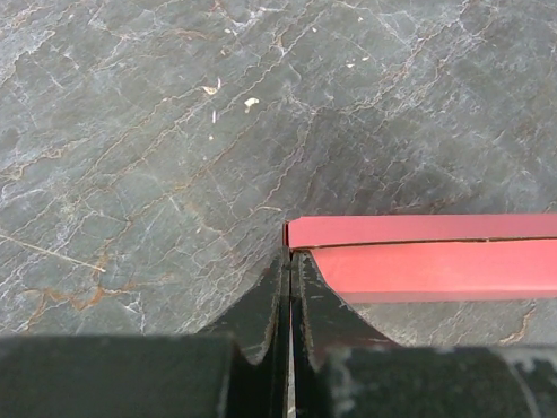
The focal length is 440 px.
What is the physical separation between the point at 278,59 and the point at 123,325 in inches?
6.79

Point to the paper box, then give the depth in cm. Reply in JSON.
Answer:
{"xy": [473, 259], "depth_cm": 15.0}

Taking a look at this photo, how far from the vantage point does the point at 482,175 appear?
245 mm

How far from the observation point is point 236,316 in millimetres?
91

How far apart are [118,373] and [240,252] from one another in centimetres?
20.2

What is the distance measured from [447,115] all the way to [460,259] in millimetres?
133

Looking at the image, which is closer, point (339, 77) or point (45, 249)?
point (45, 249)

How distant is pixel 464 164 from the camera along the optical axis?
0.247 m

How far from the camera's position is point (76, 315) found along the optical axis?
0.226 m

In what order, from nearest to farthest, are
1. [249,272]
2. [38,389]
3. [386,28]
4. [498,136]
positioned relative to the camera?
[38,389] < [249,272] < [498,136] < [386,28]

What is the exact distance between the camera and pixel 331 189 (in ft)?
0.798

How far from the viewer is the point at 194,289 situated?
0.229m

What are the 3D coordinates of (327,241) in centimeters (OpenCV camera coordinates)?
(1.6, 1.0, 14.4)

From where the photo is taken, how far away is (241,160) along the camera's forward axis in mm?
248

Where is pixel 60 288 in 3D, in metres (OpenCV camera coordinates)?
(-0.111, 0.041, 0.230)

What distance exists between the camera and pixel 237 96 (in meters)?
0.259

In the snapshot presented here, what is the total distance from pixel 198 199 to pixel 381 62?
0.449ft

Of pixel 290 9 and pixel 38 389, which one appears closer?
pixel 38 389
